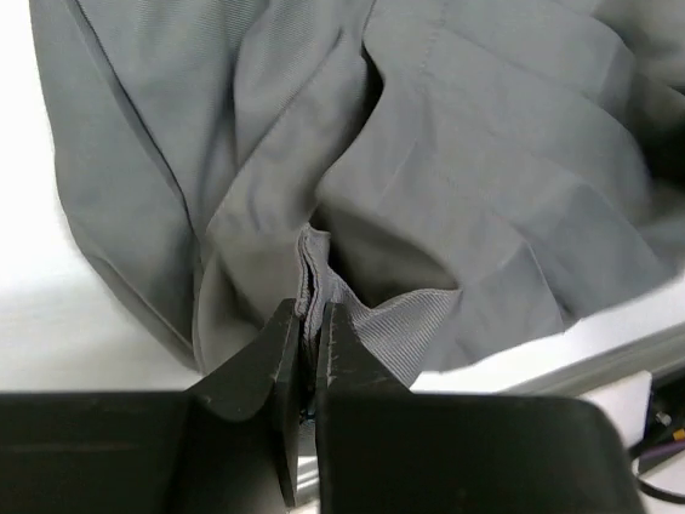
Quick one: depth of the clothing located at [438, 146]? A rough figure will do. If something is missing from the image, reply none. 10 inches.
